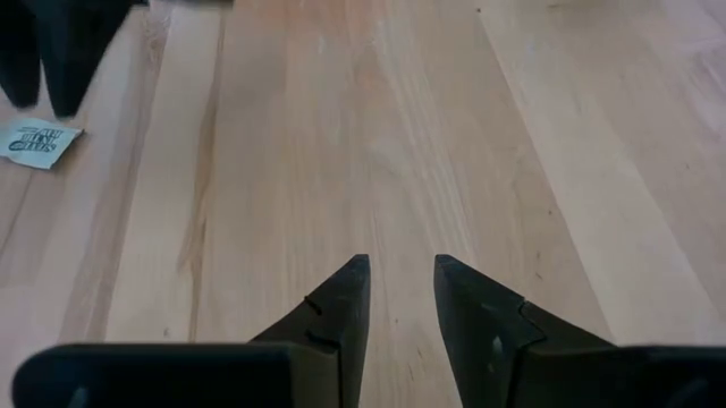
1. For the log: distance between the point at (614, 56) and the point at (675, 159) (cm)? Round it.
8
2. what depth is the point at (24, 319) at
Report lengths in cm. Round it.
19
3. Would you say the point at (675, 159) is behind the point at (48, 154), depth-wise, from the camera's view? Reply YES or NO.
NO.
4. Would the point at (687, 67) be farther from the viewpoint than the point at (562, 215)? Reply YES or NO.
YES.
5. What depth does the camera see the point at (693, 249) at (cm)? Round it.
17
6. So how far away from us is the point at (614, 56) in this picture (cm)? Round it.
23
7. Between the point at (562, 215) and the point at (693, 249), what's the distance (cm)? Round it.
6
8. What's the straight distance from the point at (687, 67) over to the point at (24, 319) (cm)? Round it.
39
